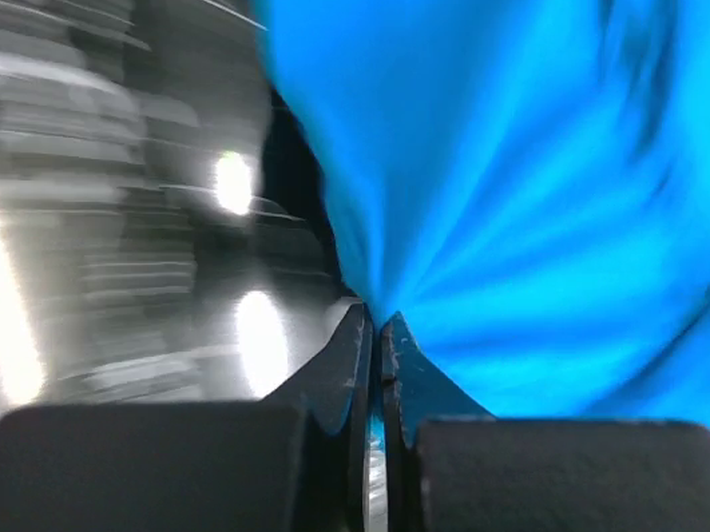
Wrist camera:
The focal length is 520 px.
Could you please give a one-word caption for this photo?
Gripping
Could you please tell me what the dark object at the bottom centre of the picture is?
It is a black two-fingered gripper with its tips closed together.
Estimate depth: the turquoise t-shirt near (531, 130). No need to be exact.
222 mm
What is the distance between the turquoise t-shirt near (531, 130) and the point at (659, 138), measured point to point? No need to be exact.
88 mm
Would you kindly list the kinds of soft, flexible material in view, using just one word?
Fabric
